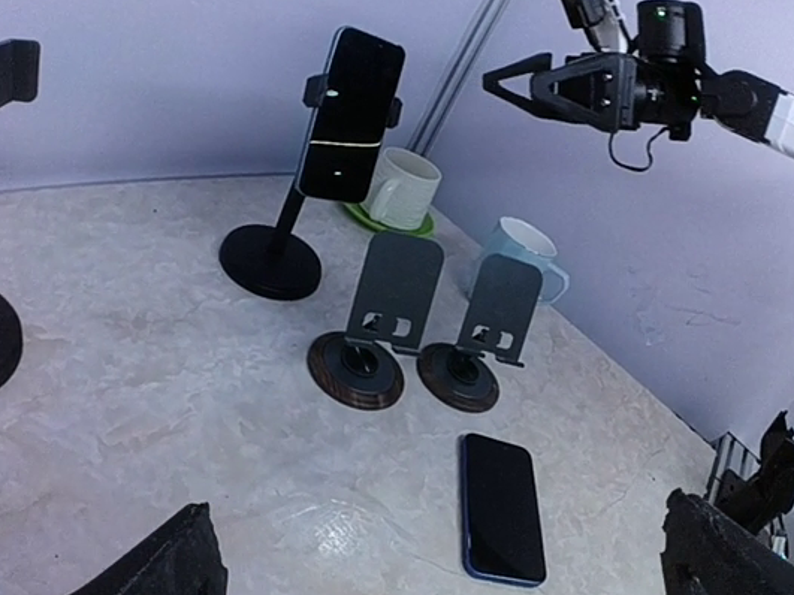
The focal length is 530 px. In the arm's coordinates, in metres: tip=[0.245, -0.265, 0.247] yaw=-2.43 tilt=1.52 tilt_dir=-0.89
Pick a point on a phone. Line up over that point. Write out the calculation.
Phone: pixel (498, 486)
Going straight down, the gripper lands: below the image
Offset right in the image: about 0.173 m
Offset up in the image: about 0.226 m
Image right, in the arm's axes = (cos(yaw), sin(yaw)) = (cos(-2.43), sin(-2.43)) = (-0.757, -0.653)
Image up, in the arm's axes = (-sin(yaw), cos(yaw)) = (0.653, -0.757)
Move = offset right * image right + offset up * image up = 0.173 * (-0.757, -0.653) + 0.226 * (0.653, -0.757) = (0.017, -0.284) m
New position = tip + move = (0.245, -0.265) + (0.017, -0.284) = (0.262, -0.549) m
Length of the move = sqrt(0.017^2 + (-0.284)^2) = 0.285 m
Already lined up (within 0.02 m)? 0.285 >= 0.02, so no
